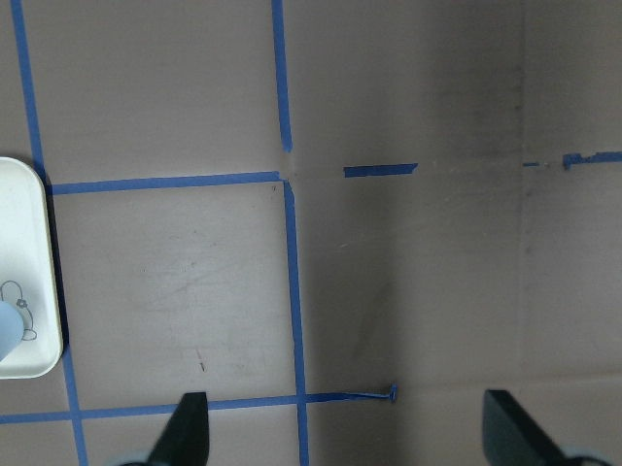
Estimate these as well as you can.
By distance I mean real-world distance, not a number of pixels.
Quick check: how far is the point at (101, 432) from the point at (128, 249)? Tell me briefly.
About 0.205 metres apart.
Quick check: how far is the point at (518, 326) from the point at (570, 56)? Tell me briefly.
About 0.280 metres apart.
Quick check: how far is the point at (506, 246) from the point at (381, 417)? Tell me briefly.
About 0.230 metres apart.
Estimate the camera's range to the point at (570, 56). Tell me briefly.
0.441 metres or so.
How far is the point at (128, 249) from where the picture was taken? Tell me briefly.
Close to 0.453 metres.
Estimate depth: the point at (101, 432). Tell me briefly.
Somewhere near 0.483 metres.
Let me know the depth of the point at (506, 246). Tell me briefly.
Roughly 0.468 metres.
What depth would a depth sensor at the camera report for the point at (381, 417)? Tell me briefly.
Looks like 0.494 metres.
